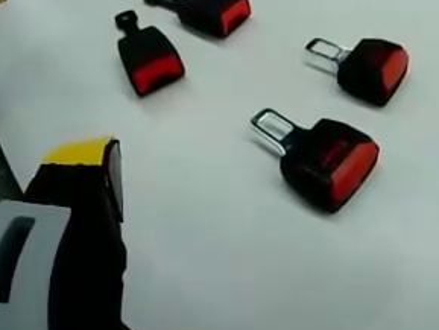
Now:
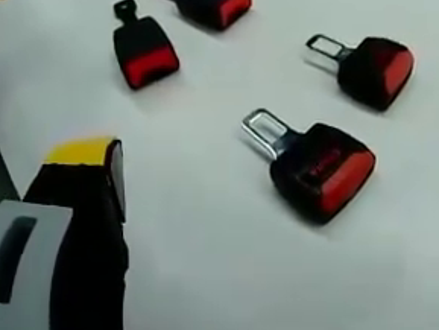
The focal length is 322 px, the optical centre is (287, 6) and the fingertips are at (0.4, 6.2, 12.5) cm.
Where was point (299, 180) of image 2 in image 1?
[309, 171]
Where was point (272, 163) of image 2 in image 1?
[281, 158]
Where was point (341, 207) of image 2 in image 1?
[349, 196]
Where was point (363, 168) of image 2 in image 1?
[369, 158]
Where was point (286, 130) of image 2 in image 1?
[292, 127]
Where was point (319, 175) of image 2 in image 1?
[328, 165]
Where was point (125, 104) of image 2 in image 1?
[132, 110]
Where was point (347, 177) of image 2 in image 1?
[354, 166]
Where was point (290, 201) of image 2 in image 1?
[300, 192]
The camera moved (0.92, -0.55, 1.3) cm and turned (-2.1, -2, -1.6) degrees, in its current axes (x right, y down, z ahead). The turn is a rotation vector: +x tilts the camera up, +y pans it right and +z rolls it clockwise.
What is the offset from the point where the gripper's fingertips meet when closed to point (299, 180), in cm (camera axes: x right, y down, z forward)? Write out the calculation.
Same point in image 1: (309, 171)
Lens distortion: large, but it has little effect on this depth
Corrected for the turn = (309, 171) rotated by (2.1, 2, 1.6) degrees = (315, 157)
Shift in y = 157 - 180 = -23 px
Pixels from centre = 157 - 6 = 151 px
Depth = (focal length * move down - pixels from centre * move ahead) / shift = (322 * (-0.55) - 151 * 1.3) / (-23) = (-177.1 - 196.3) / (-23) = -373.4 / (-23) = 16.2 cm
Right of the camera: about 0.7 cm
Down from the camera: about 9.8 cm
From the fingertips = (right, down, depth) - fingertips = (0.7, 9.8, 16.2) - (0.4, 6.2, 12.5) = (0.3, 3.6, 3.7) cm
Between the fingers? no
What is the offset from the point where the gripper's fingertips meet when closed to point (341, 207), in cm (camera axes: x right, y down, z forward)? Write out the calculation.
Same point in image 1: (349, 196)
Lens distortion: too large to triangulate
Depth: about 15.6 cm
Right of the camera: about 3.1 cm
Down from the camera: about 11.4 cm
From the fingertips = (right, down, depth) - fingertips = (3.1, 11.4, 15.6) - (0.4, 6.2, 12.5) = (2.7, 5.2, 3.1) cm
Between the fingers? no
